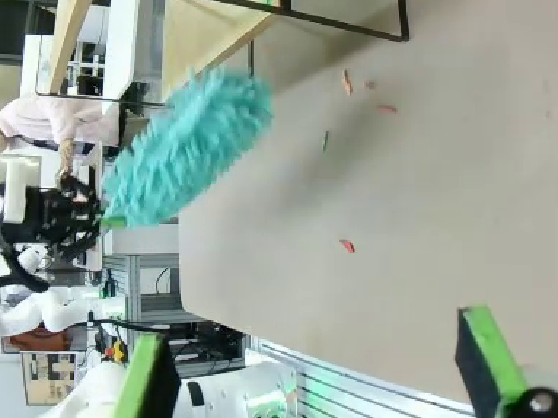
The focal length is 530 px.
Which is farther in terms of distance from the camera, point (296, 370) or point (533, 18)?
point (296, 370)

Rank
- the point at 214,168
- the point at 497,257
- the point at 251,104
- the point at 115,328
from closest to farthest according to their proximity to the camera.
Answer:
the point at 497,257 → the point at 251,104 → the point at 214,168 → the point at 115,328

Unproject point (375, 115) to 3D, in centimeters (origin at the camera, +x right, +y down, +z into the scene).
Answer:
(11.2, -10.8, 59.7)

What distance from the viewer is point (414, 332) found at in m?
0.537

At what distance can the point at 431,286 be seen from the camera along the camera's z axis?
517 mm

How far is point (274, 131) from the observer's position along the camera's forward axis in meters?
0.821

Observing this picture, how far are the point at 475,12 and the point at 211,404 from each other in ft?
2.818

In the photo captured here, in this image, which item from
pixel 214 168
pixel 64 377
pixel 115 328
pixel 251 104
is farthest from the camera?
pixel 64 377

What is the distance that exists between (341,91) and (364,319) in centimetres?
29.0

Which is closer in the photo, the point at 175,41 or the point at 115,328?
the point at 175,41

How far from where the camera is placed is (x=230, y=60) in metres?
0.978

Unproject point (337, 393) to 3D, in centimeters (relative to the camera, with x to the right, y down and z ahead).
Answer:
(10.3, 33.6, 90.7)

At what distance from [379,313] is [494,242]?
18.9cm

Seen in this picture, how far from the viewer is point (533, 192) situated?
408 millimetres

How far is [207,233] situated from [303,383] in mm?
361

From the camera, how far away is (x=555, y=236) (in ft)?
1.273

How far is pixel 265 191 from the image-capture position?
84.6 centimetres

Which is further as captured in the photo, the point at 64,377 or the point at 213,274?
the point at 64,377

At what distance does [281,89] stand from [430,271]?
40.7cm

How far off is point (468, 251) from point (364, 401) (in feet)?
1.506

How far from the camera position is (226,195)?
99.3 cm

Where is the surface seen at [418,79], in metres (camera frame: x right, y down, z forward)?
(0.149, -0.137, 0.533)

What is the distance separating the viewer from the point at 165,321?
2452mm
